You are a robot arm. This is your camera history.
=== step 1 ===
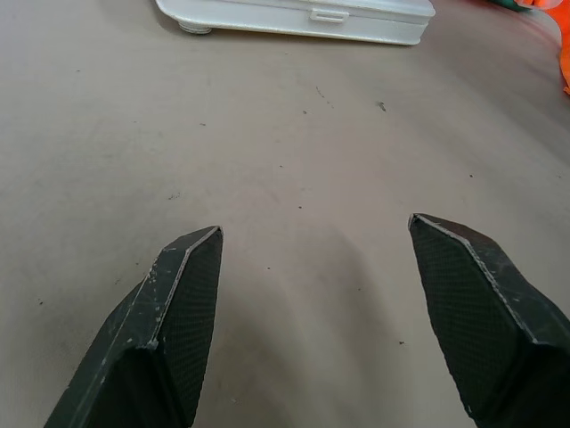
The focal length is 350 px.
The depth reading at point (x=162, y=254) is 8cm.
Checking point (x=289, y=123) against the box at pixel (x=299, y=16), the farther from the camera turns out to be the box at pixel (x=299, y=16).
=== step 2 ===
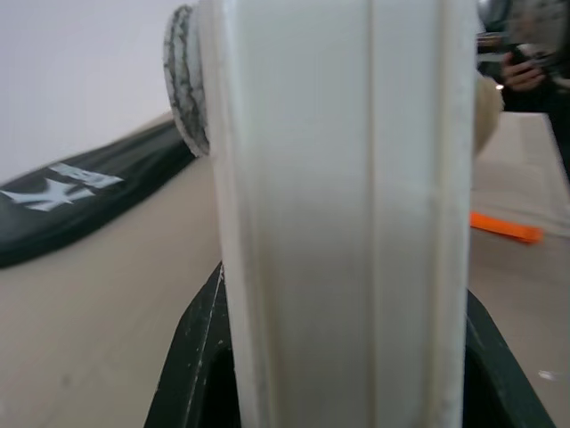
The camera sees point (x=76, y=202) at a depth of 49cm.
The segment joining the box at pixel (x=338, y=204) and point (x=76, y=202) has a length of 53cm.
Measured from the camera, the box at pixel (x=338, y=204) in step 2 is 6cm away.
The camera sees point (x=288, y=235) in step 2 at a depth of 6cm.
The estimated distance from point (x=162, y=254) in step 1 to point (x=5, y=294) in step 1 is 6cm.
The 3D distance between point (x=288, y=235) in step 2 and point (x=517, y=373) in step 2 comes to 5cm.
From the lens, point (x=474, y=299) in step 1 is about 7cm away.
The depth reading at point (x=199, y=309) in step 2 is 7cm.
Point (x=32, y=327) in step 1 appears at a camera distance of 10cm.
